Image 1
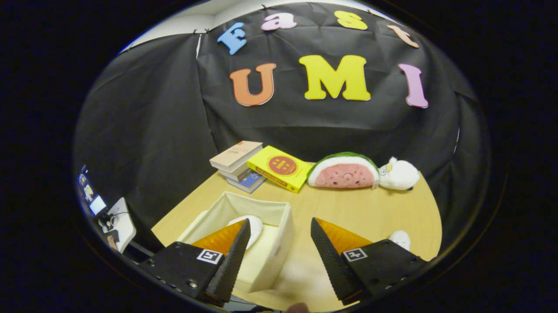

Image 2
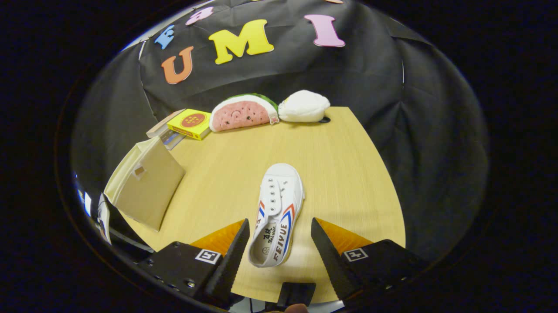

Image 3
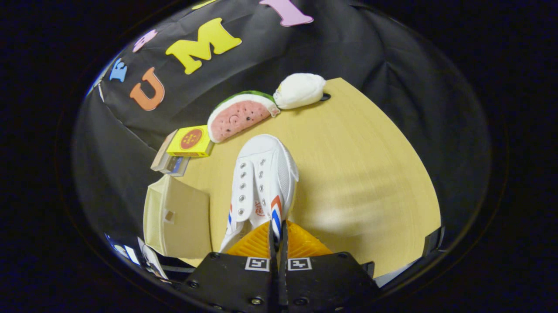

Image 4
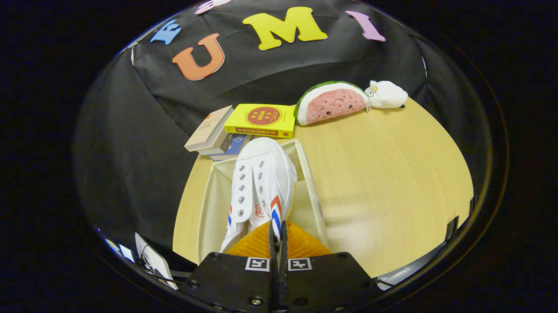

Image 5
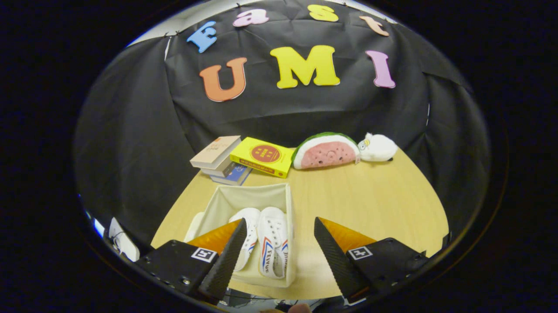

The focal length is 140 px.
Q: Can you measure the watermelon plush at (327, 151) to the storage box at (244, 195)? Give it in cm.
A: 37.3 cm
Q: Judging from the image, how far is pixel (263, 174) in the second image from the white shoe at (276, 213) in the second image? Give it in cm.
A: 15.5 cm
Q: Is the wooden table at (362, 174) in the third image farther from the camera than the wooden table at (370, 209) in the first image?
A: No
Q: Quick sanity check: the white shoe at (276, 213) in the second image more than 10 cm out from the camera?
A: Yes
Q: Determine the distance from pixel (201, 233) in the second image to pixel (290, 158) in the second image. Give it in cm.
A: 31.2 cm
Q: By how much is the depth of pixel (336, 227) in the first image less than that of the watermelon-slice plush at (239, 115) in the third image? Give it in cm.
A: 34.8 cm
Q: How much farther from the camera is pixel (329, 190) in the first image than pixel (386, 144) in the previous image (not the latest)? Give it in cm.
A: 19.8 cm
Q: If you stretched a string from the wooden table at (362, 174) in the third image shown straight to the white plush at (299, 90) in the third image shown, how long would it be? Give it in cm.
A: 33.4 cm
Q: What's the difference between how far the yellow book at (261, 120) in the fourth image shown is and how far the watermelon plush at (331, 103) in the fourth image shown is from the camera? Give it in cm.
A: 6.5 cm
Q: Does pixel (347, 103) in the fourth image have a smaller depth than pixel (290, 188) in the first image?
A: Yes
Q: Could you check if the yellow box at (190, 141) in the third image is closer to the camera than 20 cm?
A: No
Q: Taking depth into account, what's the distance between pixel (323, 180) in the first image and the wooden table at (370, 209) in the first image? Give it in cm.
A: 22.9 cm
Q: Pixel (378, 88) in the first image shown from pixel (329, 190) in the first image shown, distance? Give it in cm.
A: 65.0 cm
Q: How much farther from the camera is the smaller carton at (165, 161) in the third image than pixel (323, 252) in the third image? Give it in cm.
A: 44.7 cm
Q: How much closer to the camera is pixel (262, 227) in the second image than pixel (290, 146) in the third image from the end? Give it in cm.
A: 20.7 cm
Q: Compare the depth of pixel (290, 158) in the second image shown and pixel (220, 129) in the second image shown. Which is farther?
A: Pixel (220, 129) in the second image shown
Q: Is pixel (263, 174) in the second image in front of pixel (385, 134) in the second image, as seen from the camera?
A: Yes
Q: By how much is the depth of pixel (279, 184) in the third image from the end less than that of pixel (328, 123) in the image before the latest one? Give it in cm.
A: 35.4 cm
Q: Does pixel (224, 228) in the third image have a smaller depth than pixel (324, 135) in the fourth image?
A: Yes
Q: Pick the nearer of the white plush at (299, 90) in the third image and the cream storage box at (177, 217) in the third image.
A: The cream storage box
